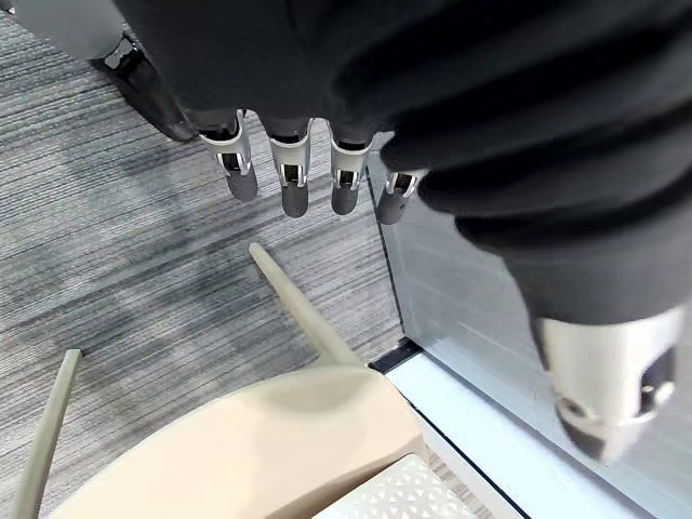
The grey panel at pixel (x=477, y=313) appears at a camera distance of 63.4 centimetres.
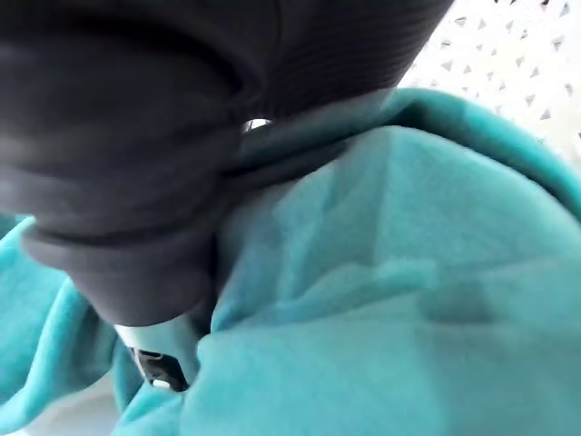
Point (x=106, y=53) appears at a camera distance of 3.2 centimetres.
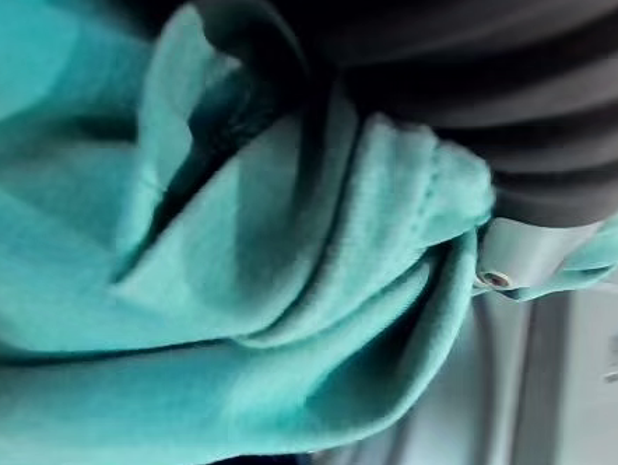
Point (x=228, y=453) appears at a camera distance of 7.7 centimetres.
